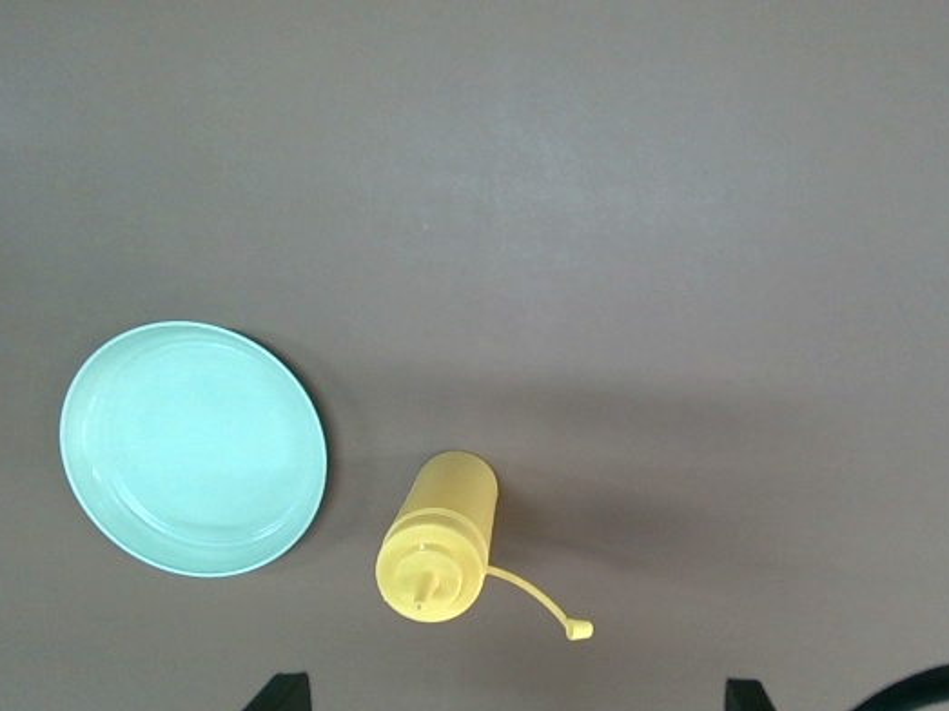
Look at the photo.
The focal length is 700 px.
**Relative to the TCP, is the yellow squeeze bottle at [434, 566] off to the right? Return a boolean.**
false

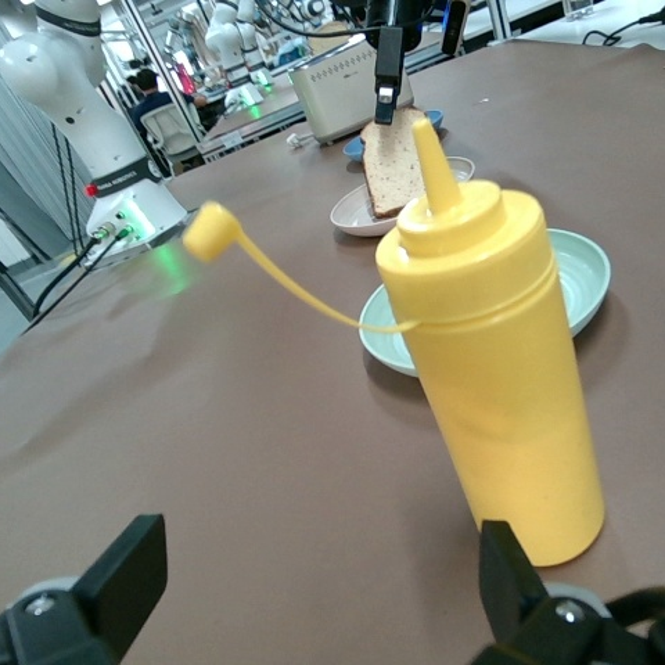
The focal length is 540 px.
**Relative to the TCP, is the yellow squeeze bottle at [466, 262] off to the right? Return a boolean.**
true

